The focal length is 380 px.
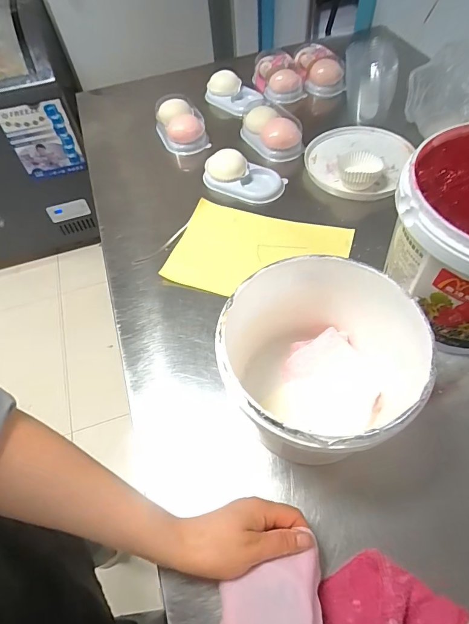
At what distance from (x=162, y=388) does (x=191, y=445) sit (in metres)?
0.08

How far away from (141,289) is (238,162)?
0.925ft

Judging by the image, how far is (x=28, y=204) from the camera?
4.521 feet

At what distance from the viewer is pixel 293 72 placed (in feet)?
2.54

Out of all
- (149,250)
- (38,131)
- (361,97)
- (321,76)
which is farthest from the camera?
(38,131)

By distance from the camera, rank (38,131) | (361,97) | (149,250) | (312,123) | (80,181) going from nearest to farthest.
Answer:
(149,250) < (361,97) < (312,123) < (38,131) < (80,181)

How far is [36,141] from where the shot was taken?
4.134ft

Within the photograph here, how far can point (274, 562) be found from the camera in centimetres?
31.9

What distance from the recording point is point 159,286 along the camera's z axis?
0.56 m

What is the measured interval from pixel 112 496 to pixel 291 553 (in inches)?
6.18

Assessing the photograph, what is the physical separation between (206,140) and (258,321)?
1.508 ft

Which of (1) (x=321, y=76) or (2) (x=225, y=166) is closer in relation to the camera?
(2) (x=225, y=166)

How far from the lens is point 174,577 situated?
1.179 feet

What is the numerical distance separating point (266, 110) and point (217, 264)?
0.35 metres

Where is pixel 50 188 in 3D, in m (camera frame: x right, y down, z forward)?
(-0.669, -0.449, 1.388)

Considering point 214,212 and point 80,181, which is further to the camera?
point 80,181

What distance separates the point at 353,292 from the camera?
0.40 meters

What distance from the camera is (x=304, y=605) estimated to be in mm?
302

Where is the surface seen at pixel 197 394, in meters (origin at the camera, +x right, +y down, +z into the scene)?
(-0.046, 0.102, 0.471)

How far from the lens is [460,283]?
1.178 ft

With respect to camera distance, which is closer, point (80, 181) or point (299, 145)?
point (299, 145)

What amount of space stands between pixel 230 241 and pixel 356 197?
218mm

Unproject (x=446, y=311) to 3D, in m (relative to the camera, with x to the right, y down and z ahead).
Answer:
(0.222, 0.000, 0.398)
